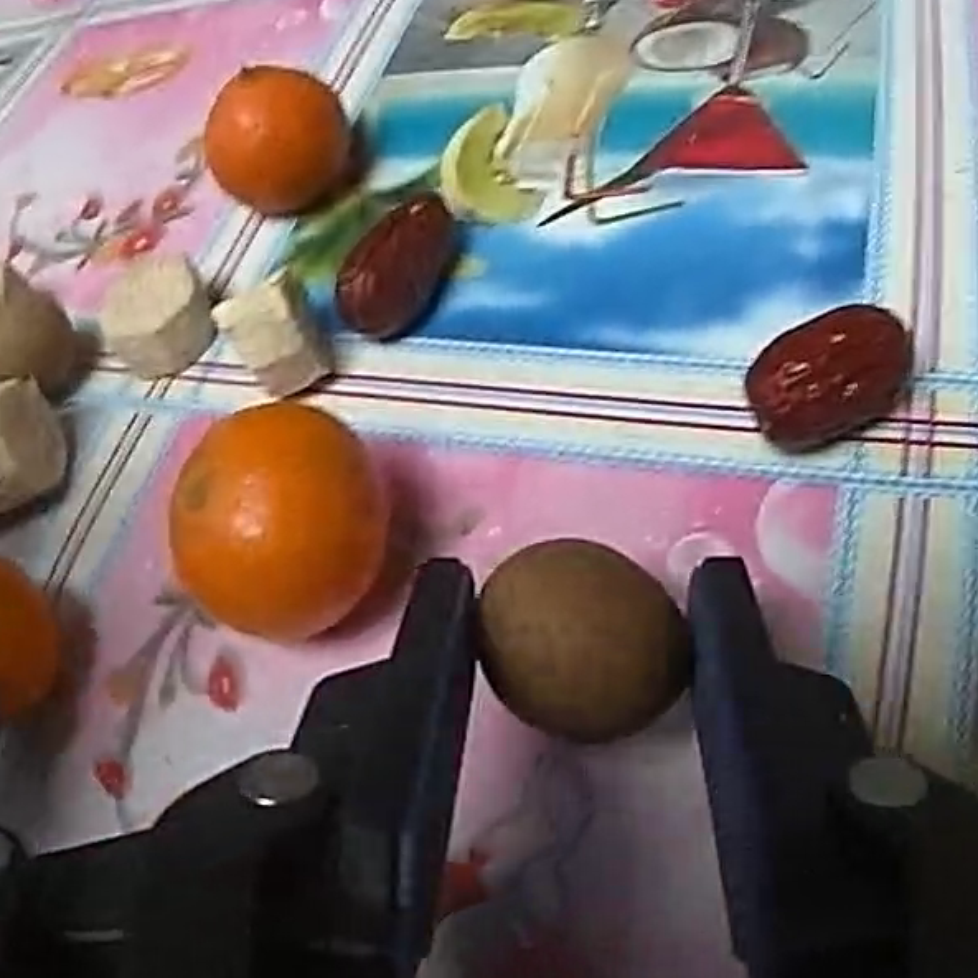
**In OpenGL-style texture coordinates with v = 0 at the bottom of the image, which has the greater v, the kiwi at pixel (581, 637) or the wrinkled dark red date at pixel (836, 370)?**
the wrinkled dark red date

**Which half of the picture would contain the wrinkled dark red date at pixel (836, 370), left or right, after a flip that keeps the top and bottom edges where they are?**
left

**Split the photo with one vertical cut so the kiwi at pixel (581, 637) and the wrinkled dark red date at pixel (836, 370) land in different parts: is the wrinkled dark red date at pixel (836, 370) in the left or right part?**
right

